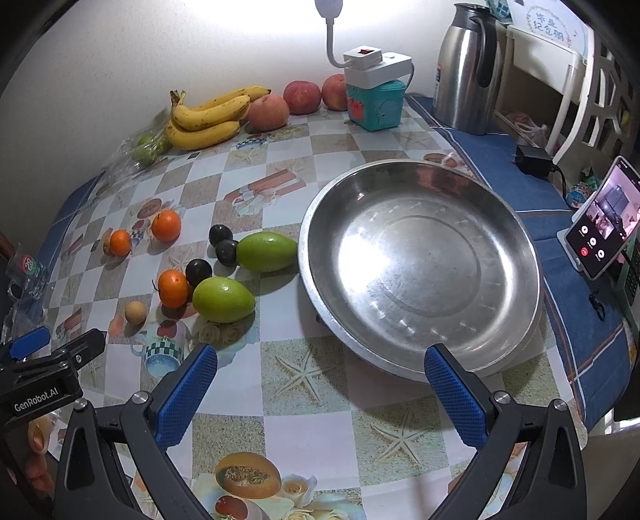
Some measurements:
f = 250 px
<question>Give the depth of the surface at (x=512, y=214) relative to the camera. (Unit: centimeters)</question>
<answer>19.6 centimeters</answer>
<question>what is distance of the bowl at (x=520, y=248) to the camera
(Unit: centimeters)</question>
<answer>18.8 centimeters</answer>
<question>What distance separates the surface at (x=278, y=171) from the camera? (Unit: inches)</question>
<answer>12.0 inches</answer>
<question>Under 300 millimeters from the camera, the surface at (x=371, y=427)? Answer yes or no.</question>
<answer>yes</answer>
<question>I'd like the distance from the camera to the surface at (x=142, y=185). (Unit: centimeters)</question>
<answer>34.8 centimeters</answer>
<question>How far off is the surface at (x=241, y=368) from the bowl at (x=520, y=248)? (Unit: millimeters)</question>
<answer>289 millimeters</answer>
